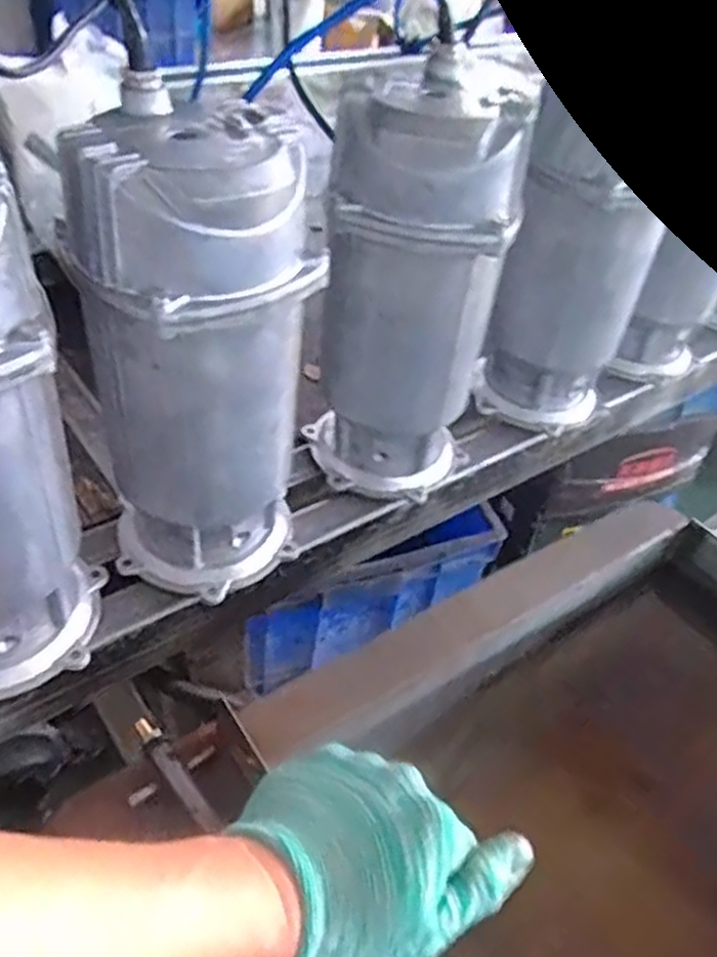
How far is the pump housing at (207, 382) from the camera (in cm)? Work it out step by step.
Opposite edges: (121, 108), (214, 600)
True size: about 31.0 cm
Size in the image = sqrt((214 - 121)^2 + (600 - 108)^2) = 501 px
Focal length: about 760 px
Depth = focal length * true size / size in the image = 760 * 31.0 / 501 = 47.0 cm
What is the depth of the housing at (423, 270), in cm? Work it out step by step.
Opposite edges: (448, 45), (377, 495)
True size: about 33.3 cm
Size in the image = sqrt((448 - 377)^2 + (495 - 45)^2) = 456 px
Depth = focal length * true size / size in the image = 760 * 33.3 / 456 = 55.5 cm
